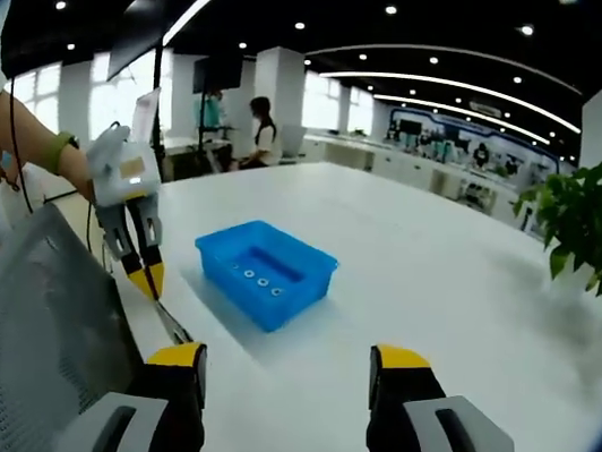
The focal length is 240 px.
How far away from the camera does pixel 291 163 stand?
2367 mm

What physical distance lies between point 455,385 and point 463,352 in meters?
0.057

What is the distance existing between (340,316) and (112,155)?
1.028 ft

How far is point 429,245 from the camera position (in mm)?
495

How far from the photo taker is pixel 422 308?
11.86 inches

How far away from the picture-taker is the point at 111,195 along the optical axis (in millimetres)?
170

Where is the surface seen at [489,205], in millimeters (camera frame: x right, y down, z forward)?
(2216, -249, 2154)

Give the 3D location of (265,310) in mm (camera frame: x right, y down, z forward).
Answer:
(-36, 88, 234)

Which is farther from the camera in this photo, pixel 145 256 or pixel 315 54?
pixel 315 54

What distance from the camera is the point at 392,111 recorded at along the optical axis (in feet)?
17.252

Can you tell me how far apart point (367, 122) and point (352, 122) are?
0.450 meters

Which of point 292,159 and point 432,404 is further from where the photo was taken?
point 292,159

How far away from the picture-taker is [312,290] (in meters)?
0.279

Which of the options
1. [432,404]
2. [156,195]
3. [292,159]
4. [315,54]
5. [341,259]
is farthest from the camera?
[315,54]

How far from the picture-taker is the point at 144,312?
23.8 cm

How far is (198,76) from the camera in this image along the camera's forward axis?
1646 millimetres

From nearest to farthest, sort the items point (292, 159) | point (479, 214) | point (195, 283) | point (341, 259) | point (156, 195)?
point (156, 195)
point (195, 283)
point (341, 259)
point (479, 214)
point (292, 159)

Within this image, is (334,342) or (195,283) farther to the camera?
(195,283)

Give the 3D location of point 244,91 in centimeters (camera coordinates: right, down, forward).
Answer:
(-106.1, -265.8, 406.9)

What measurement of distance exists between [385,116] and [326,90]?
1.672 m

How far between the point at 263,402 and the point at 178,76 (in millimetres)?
4680

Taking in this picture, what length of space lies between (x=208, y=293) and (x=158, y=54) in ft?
3.283

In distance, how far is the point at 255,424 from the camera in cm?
14.7
